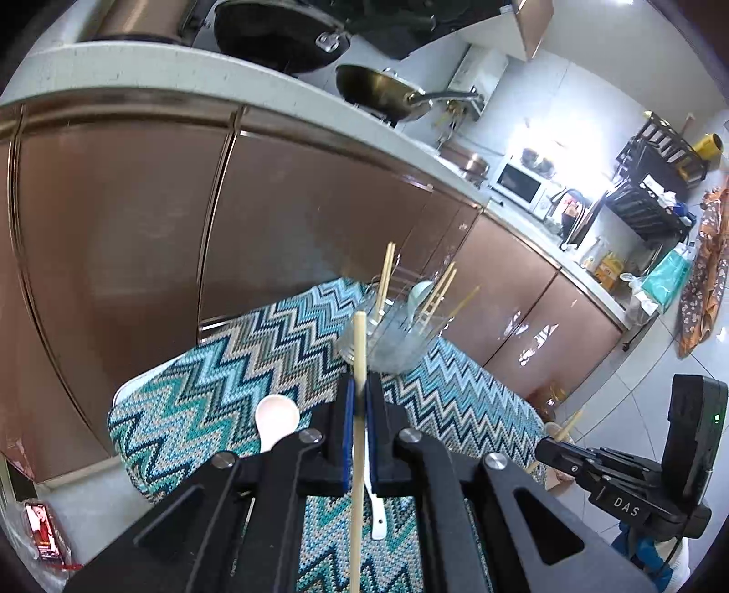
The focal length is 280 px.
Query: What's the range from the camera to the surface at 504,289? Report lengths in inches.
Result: 46.1 in
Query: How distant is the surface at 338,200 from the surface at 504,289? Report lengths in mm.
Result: 1000 mm
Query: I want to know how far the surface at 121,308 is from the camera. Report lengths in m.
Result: 0.266 m
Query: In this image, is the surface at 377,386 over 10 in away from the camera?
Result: no
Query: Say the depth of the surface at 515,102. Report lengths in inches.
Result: 50.0 in
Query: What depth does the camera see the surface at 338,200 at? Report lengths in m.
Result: 0.463 m
